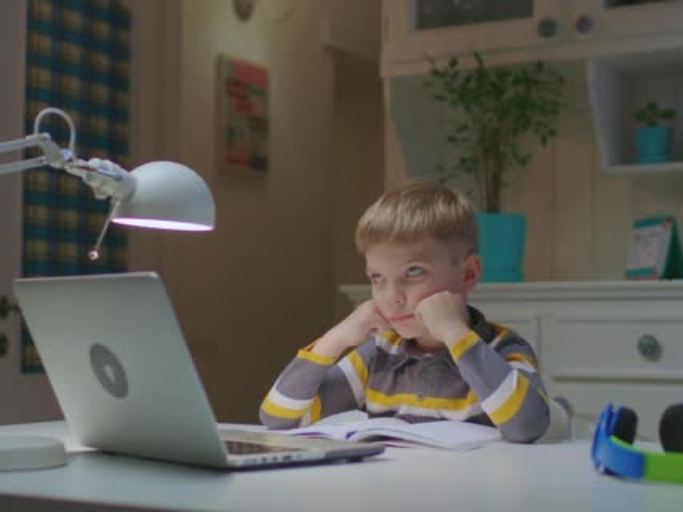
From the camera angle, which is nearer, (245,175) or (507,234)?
(507,234)

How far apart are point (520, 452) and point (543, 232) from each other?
2125 mm

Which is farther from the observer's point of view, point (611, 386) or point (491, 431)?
point (611, 386)

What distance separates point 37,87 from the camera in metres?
3.41

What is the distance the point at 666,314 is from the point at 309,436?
1.60 meters

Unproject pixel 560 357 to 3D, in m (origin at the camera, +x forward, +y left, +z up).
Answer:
(2.94, -0.54, -0.25)

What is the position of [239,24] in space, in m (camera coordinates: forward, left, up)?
(4.61, 0.39, 0.89)

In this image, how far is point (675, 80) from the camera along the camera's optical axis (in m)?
3.25

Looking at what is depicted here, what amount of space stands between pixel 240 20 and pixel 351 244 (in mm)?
1578

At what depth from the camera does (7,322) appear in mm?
3234

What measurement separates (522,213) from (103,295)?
245cm

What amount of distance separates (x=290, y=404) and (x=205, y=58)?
9.36 feet

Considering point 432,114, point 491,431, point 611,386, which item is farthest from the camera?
point 432,114

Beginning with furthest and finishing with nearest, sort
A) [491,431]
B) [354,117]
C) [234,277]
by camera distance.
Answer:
[354,117] → [234,277] → [491,431]

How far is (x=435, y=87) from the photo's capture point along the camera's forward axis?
3.48m

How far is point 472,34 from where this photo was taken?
328cm

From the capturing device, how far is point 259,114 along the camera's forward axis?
15.2ft

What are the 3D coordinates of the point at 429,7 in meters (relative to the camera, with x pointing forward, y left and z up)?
(3.36, -0.25, 0.70)

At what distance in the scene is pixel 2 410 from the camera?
323 centimetres

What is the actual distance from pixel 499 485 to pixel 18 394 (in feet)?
8.09

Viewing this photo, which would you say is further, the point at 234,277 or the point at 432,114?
the point at 234,277

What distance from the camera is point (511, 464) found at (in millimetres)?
1226

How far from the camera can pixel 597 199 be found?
337cm
